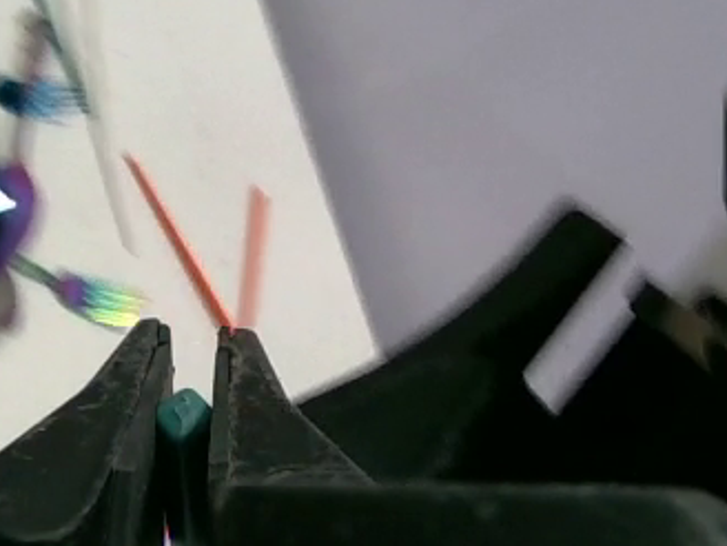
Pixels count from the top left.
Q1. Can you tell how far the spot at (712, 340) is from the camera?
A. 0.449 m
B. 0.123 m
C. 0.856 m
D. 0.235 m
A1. D

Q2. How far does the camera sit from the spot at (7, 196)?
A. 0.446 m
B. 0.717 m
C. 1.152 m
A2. A

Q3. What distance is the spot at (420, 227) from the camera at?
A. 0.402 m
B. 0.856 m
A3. B

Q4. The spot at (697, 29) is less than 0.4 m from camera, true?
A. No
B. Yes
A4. A

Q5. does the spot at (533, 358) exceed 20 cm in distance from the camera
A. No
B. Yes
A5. B

